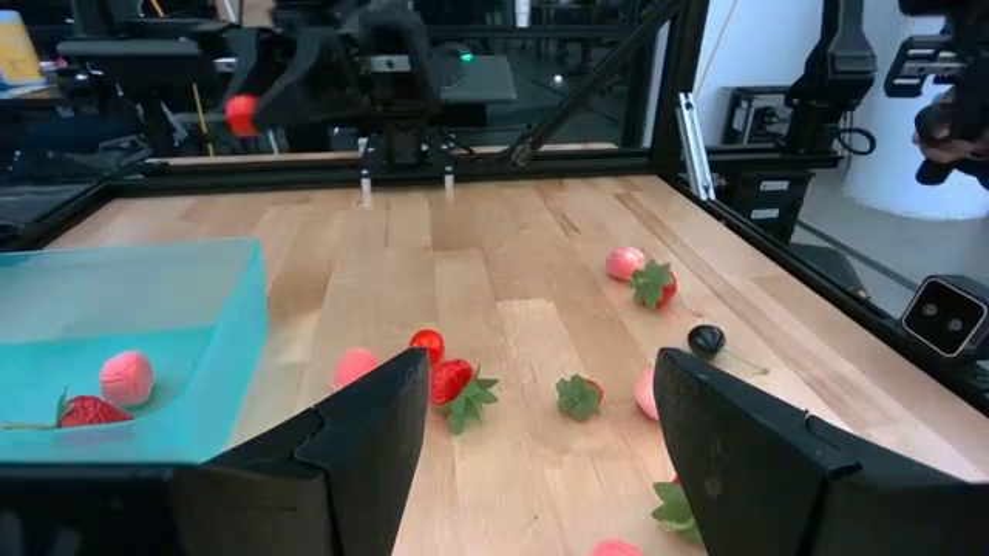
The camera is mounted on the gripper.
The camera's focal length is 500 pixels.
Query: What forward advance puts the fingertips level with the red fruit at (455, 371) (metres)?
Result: Around 0.162 metres forward.
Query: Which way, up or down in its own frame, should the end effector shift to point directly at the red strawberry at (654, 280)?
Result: Move down.
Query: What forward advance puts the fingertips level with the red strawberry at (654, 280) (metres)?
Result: Around 0.277 metres forward.
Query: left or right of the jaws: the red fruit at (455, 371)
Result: left
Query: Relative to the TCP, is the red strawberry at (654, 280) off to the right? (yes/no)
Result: Yes.
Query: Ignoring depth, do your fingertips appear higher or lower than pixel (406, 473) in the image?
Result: In the image, the fingertips appear higher than pixel (406, 473).
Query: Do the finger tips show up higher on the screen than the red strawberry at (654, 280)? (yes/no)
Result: No.
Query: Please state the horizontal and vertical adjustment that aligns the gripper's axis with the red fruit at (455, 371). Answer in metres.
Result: Move 0.037 metres left and 0.094 metres down.
